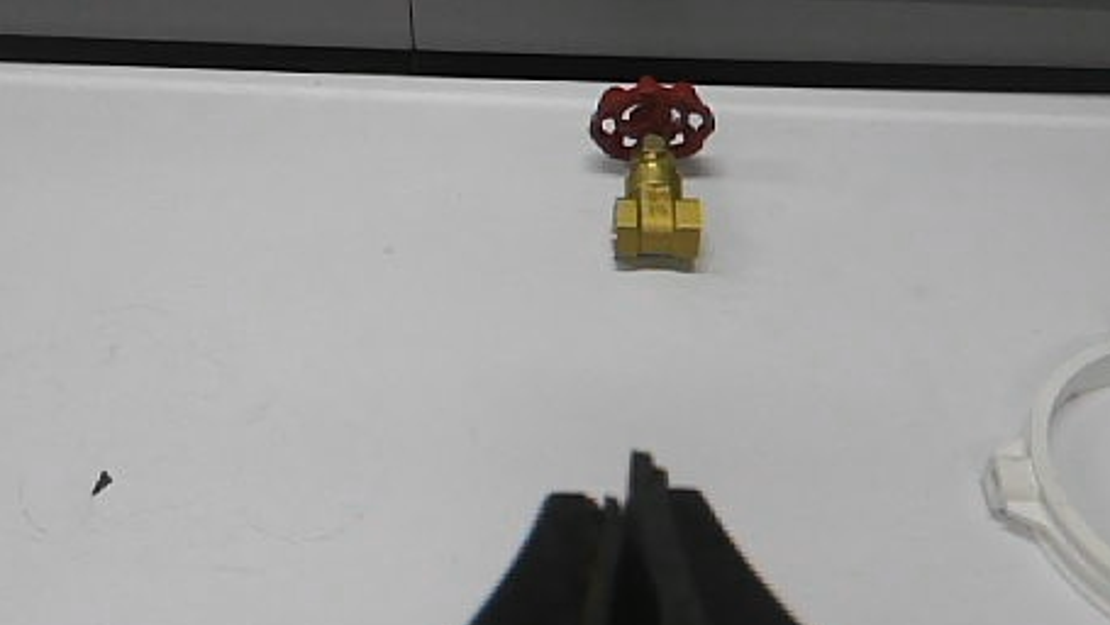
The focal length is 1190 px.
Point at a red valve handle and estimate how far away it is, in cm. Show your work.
Location: (669, 111)
Edge pixels: (590, 120), (712, 114)
Size in pixels = sqrt((712 - 590)^2 + (120 - 114)^2) = 122 px
Physical size ≈ 5.1 cm
Depth = focal length * physical size / size in pixels = 1190 * 5.1 / 122 = 49.7 cm
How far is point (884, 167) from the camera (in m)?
0.530
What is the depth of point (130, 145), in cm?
51.2
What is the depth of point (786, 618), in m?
0.094
